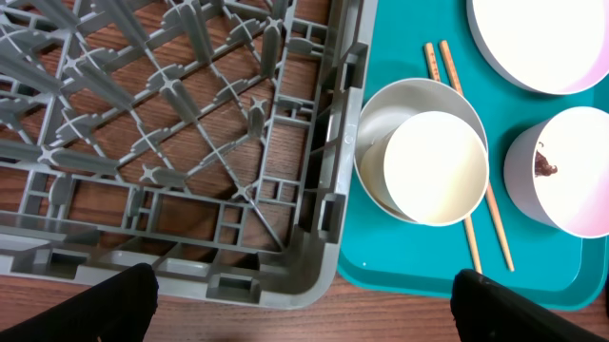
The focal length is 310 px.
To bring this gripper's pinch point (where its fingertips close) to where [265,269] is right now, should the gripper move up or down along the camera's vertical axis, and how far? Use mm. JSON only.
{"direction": "down", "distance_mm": 33}

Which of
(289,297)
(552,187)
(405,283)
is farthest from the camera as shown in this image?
(552,187)

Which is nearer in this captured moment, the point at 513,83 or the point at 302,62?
the point at 302,62

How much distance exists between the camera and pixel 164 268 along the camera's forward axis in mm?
188

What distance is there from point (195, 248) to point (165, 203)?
0.04m

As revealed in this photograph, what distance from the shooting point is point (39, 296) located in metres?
0.24

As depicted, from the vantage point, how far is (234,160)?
0.873 feet

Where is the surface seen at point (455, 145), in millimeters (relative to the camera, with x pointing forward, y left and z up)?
(208, -101, 18)

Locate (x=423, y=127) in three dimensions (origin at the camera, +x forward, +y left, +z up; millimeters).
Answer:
(204, -78, 29)

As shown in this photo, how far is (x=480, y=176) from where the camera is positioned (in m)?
0.21

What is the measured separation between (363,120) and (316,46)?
0.08m

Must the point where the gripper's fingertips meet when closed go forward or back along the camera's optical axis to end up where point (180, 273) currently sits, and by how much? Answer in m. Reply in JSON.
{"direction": "forward", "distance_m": 0.092}

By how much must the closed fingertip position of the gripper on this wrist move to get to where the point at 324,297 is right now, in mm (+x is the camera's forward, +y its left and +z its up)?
(183, -19, -80)

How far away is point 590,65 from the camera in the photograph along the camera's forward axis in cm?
32.9

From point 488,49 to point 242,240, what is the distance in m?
0.30

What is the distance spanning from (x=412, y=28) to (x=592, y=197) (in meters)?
0.25

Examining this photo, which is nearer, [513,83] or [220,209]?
[220,209]

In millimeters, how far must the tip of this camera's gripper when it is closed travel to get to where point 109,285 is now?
51

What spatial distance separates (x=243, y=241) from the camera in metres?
0.26

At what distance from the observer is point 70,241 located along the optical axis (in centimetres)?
19.9

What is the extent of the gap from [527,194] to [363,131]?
0.16 meters

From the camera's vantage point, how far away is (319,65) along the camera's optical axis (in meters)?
0.29

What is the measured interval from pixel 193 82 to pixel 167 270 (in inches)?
6.30

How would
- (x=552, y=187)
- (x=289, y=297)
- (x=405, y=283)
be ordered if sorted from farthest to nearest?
(x=552, y=187) → (x=405, y=283) → (x=289, y=297)

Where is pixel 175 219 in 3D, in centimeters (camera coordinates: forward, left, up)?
(25.6, 10.8, -4.0)

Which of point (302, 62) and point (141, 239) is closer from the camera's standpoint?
point (141, 239)

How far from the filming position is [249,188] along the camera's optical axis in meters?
0.26
